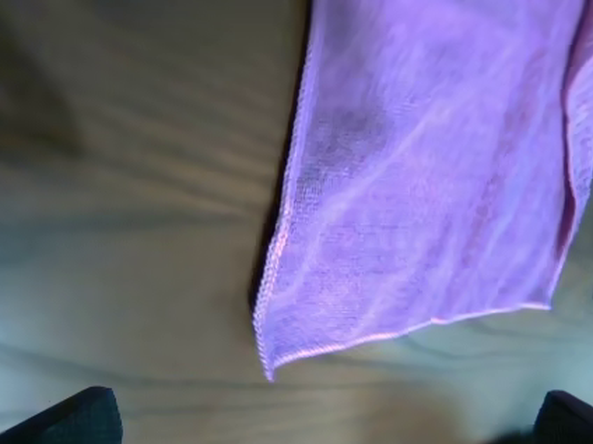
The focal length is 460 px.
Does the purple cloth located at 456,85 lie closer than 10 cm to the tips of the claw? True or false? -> False.
